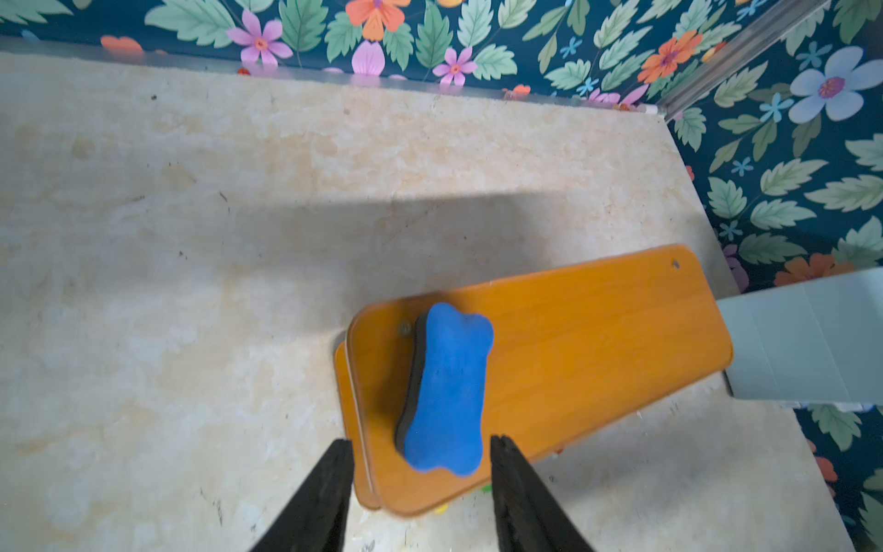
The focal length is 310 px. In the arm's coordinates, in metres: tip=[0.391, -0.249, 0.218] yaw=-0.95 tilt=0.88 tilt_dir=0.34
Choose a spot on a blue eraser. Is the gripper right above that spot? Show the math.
Blue eraser: pixel (439, 424)
Where the gripper would land: (386, 435)
Error right in the image ≈ 0.020 m
Error up in the image ≈ 0.005 m
Image right, in the arm's axes = (cos(yaw), sin(yaw)) = (cos(-0.95), sin(-0.95)) = (0.582, -0.813)
Image up, in the arm's axes = (-sin(yaw), cos(yaw)) = (0.813, 0.582)
Move = error right × image right + error up × image up = 0.020 × (0.582, -0.813) + 0.005 × (0.813, 0.582) = (0.016, -0.013) m
Goal = tip + move = (0.391, -0.249) + (0.016, -0.013) = (0.407, -0.262) m
Distance to move = √(0.016² + (-0.013)²) = 0.021 m
Lined up (within 0.02 m)? 0.021 ≥ 0.02, so no
